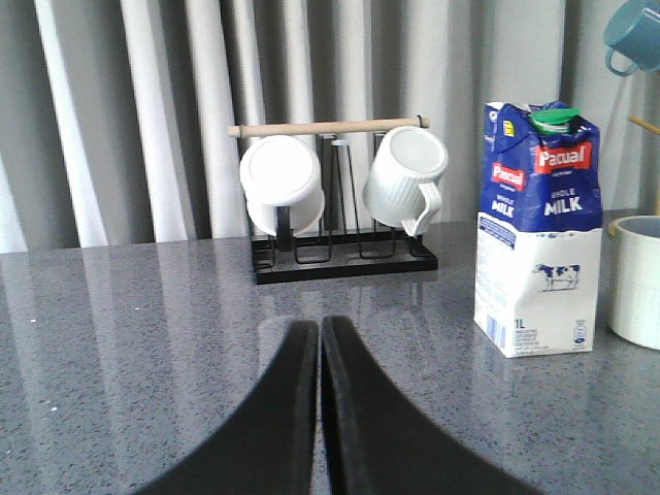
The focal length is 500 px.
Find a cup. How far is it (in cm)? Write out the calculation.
Pixel: (399, 193)
Edge pixels: (391, 226), (426, 131)
Span in the image = √((426 − 391)² + (226 − 131)²) = 101 px
Actual span ≈ 11.8 cm
Depth = focal length × actual span ÷ span in the image = 500 × 11.8 ÷ 101 = 58.4 cm
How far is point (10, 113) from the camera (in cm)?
68.4
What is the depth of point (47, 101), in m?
0.710
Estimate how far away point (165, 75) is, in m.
0.691
